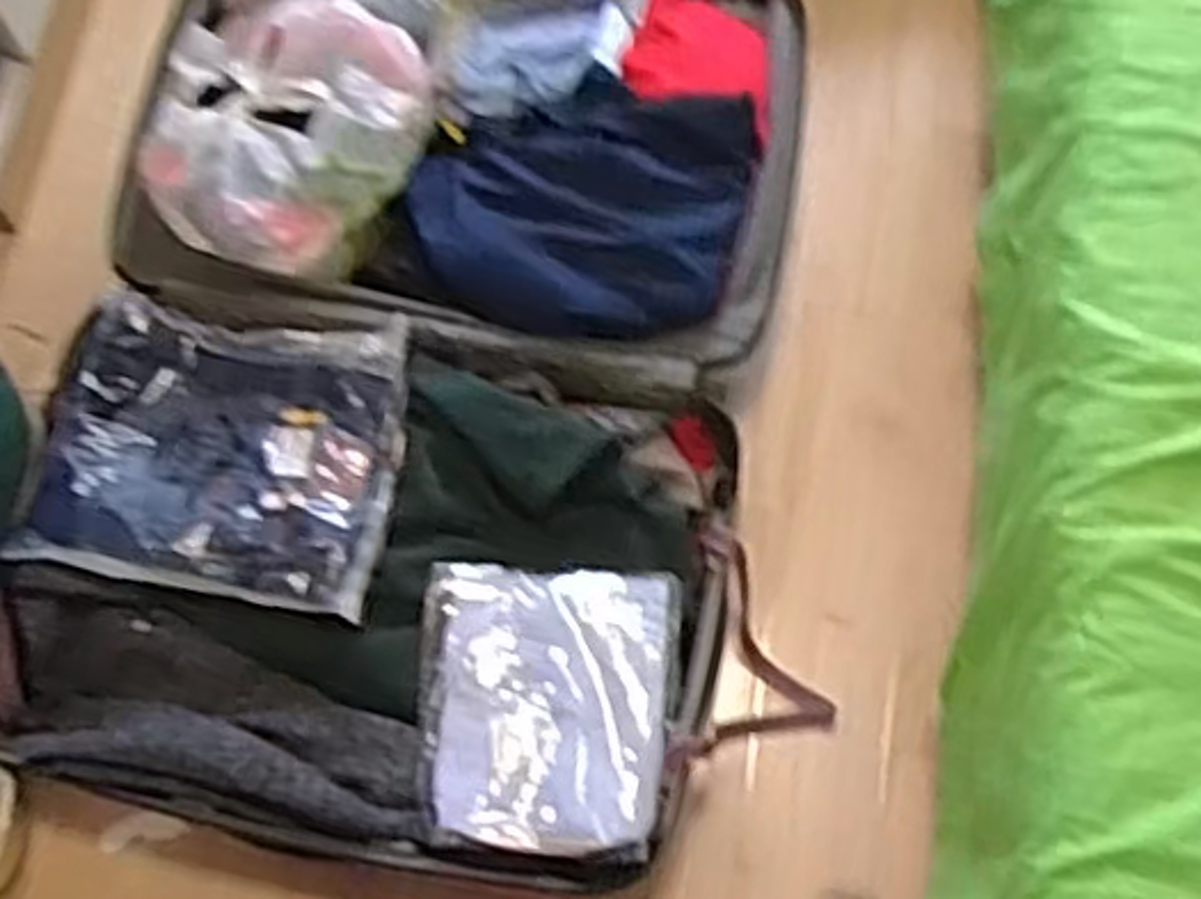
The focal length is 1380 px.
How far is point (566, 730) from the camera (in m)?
1.419
